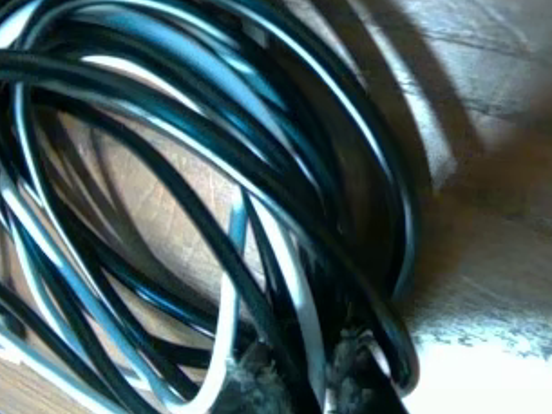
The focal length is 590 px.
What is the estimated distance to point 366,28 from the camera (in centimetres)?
8.1

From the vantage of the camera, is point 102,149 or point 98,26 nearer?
point 98,26

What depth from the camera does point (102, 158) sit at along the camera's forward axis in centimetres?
11.9

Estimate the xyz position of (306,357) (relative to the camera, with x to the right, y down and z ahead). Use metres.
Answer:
(0.005, 0.024, 0.094)

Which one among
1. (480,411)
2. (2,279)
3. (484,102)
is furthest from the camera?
(2,279)

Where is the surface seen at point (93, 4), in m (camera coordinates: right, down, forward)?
(-0.027, -0.030, 0.088)

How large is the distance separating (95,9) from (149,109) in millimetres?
19

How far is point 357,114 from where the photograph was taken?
8.2 centimetres

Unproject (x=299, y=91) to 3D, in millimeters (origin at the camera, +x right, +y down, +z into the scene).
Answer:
(4, -17, 86)

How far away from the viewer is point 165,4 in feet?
0.271

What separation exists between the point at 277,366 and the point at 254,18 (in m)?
0.052

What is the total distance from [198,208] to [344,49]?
0.035 metres

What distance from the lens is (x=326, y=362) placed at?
9.5 cm

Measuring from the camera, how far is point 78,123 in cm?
11.7

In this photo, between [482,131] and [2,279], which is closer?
[482,131]

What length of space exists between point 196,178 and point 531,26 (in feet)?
0.199

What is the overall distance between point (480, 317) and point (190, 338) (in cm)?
6.2

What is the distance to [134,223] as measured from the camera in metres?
0.122

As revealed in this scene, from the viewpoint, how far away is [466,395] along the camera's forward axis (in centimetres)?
10.0

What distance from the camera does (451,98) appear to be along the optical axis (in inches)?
3.12

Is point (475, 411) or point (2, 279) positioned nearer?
point (475, 411)

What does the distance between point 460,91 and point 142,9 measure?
47 millimetres

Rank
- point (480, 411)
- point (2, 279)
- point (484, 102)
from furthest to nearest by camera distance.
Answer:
point (2, 279)
point (480, 411)
point (484, 102)
